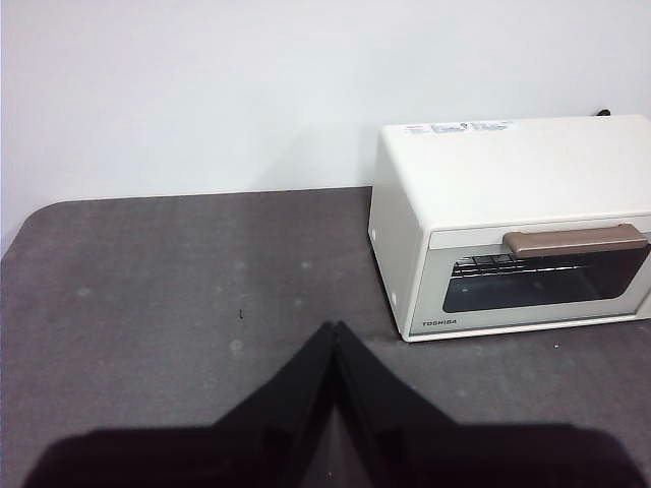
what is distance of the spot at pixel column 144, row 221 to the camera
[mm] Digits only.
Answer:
768
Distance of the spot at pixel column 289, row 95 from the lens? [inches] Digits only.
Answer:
28.8
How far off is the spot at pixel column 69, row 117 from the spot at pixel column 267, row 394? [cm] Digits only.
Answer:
77.0
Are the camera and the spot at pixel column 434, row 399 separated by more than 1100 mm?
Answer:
no
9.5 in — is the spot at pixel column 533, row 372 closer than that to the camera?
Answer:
no
